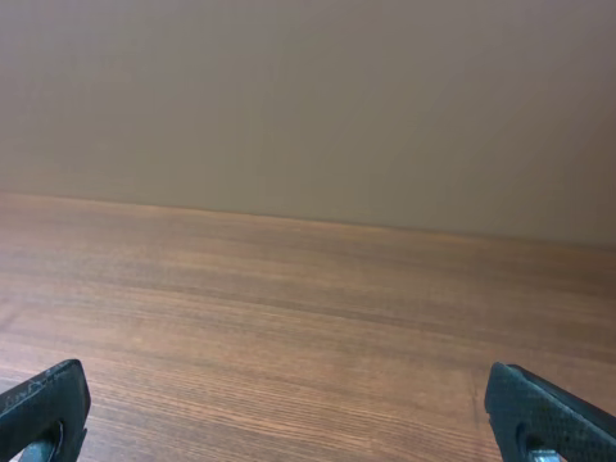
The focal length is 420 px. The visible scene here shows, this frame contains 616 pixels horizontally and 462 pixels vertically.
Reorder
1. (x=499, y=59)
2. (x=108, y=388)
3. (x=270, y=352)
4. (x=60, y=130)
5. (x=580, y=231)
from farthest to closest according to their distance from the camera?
(x=60, y=130)
(x=580, y=231)
(x=499, y=59)
(x=270, y=352)
(x=108, y=388)

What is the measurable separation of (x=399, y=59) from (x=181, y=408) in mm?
447

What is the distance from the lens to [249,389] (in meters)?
0.335

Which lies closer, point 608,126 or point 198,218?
point 608,126

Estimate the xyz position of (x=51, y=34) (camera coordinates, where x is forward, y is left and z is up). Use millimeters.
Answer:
(574, 364, 280)

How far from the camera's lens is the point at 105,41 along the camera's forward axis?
564 millimetres

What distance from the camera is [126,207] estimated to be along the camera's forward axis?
676mm

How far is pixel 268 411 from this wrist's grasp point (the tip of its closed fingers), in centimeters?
24.5

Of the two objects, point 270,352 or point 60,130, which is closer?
point 270,352

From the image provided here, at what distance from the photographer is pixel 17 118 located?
0.651m

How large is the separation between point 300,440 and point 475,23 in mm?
468

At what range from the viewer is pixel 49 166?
0.683 metres

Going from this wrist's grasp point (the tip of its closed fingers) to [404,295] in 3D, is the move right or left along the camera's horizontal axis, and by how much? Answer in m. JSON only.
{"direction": "right", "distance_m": 0.108}

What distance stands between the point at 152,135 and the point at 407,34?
385 mm

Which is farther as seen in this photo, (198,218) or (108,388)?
(198,218)

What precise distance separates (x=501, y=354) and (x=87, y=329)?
38.8 centimetres

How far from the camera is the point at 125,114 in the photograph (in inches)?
24.09

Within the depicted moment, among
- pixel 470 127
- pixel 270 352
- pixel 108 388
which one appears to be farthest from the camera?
pixel 470 127

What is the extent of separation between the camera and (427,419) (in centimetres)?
31.3

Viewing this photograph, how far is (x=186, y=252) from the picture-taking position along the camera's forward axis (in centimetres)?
53.9

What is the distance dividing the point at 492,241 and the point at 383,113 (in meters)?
0.232

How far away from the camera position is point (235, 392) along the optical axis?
1.088 ft

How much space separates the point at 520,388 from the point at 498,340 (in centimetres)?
34.7

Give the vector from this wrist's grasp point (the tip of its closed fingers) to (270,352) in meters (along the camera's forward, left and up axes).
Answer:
(0.279, 0.032, -0.075)

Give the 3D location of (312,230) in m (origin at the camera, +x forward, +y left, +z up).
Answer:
(0.605, -0.006, 0.001)

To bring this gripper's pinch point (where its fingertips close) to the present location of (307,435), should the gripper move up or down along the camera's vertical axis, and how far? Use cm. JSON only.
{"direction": "down", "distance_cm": 11.2}

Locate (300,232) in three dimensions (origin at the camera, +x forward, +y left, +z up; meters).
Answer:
(0.595, 0.011, -0.003)
